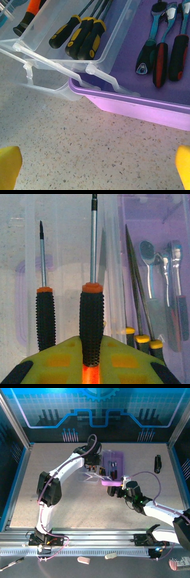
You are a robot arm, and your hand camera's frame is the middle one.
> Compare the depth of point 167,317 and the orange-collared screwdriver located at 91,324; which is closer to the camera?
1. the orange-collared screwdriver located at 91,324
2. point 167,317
1.
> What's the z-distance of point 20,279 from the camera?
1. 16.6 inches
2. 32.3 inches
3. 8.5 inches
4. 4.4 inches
3.
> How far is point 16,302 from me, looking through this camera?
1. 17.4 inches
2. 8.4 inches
2.
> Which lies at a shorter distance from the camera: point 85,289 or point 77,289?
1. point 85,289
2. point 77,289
1.
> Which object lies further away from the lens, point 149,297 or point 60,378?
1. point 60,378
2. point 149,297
2.
